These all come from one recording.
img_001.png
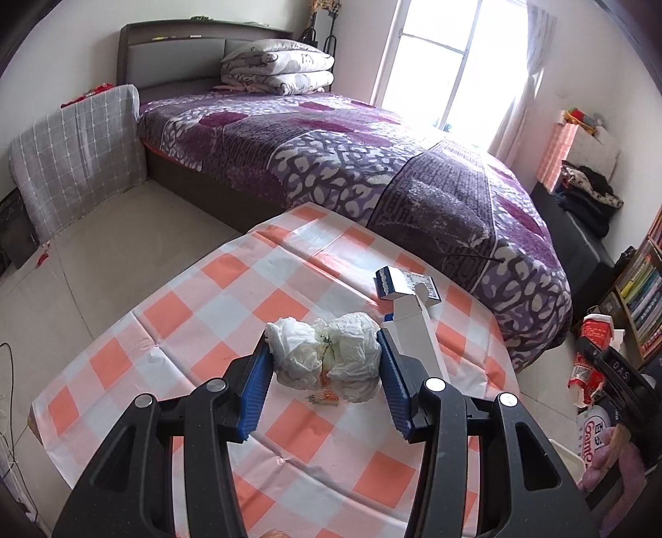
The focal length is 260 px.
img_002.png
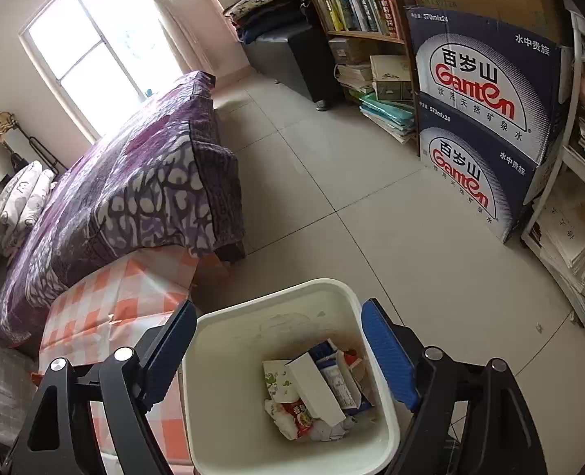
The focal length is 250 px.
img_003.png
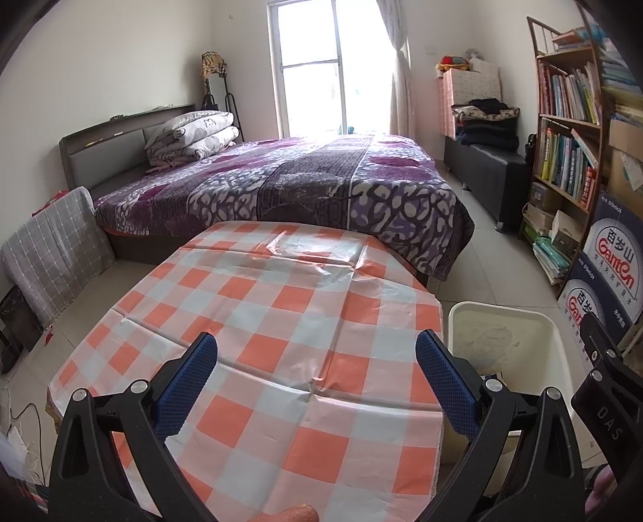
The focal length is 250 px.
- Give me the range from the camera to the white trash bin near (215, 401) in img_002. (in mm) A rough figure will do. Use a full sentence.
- The depth of the white trash bin near (215, 401) in img_002 is 275 mm.
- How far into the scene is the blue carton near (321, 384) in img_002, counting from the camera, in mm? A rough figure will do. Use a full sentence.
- In camera coordinates, the blue carton near (321, 384) in img_002 has a depth of 347 mm.
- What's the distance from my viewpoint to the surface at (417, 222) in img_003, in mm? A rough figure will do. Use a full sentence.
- The distance between the lens and the surface at (417, 222) in img_003 is 551 mm.
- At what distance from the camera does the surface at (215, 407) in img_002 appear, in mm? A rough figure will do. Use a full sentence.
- From where the picture was taken, the surface at (215, 407) in img_002 is about 267 mm away.
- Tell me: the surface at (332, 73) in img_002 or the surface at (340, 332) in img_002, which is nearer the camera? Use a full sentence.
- Comparing how far the surface at (332, 73) in img_002 and the surface at (340, 332) in img_002 are from the camera, the nearer is the surface at (340, 332) in img_002.
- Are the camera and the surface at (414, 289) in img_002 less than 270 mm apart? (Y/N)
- N
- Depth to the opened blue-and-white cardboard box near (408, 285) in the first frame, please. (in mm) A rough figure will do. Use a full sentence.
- Relative to the camera, the opened blue-and-white cardboard box near (408, 285) in the first frame sits at a depth of 380 mm.
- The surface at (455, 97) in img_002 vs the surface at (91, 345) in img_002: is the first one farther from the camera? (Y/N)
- Y
